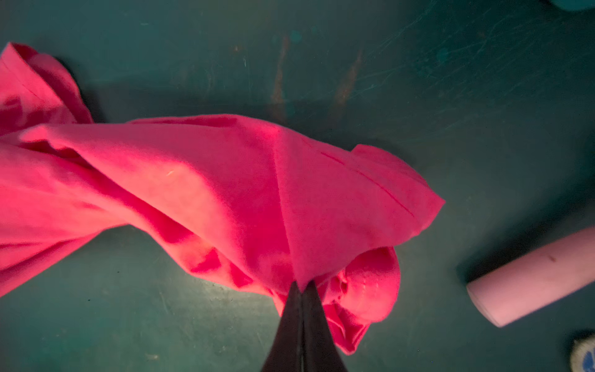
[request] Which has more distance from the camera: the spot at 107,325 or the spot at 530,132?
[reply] the spot at 107,325
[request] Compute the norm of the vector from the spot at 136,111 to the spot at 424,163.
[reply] 22.3 centimeters
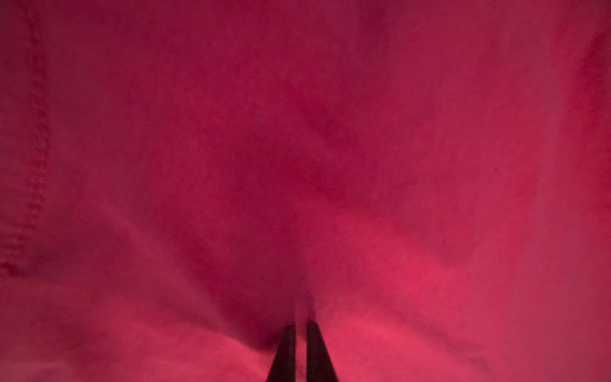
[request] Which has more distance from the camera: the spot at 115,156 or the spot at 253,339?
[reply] the spot at 253,339
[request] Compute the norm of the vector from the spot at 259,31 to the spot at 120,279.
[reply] 8.5 centimeters
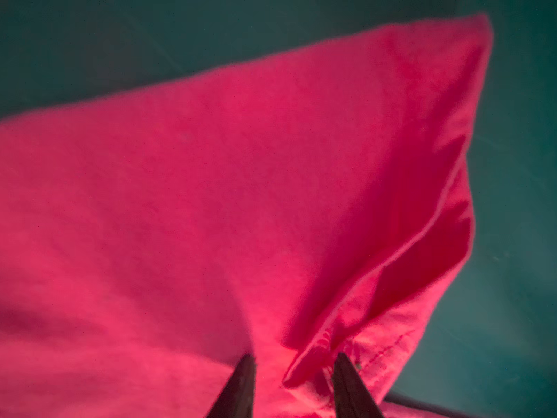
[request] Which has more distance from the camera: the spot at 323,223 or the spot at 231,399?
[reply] the spot at 323,223
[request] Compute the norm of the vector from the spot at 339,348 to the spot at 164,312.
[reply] 7.7 centimeters
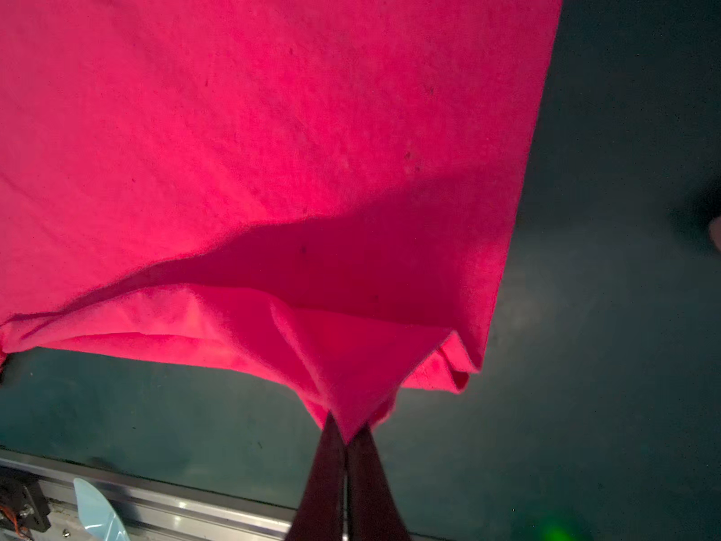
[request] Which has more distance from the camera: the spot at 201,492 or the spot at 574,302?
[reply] the spot at 201,492
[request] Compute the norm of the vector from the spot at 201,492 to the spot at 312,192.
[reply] 26.6 centimeters
